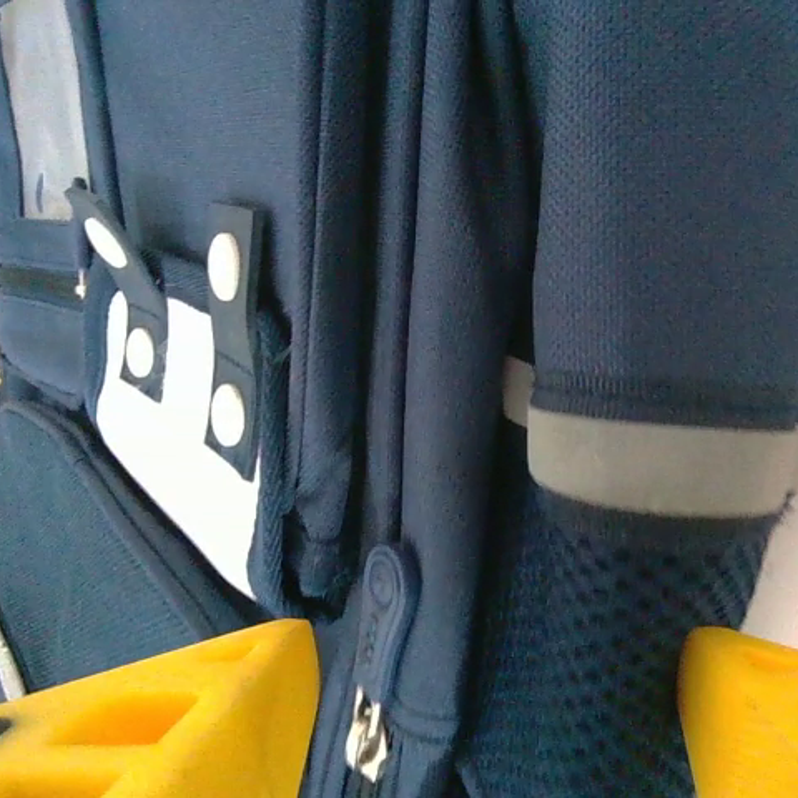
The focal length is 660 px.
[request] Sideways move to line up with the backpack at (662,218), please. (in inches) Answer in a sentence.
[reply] With respect to the gripper tips, the lateral displacement of the backpack at (662,218) is 0.7 in to the right.
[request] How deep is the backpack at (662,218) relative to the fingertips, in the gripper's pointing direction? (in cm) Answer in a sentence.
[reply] Moving straight along its axis, the tool tip reaches the level of the backpack at (662,218) after 0.6 cm.
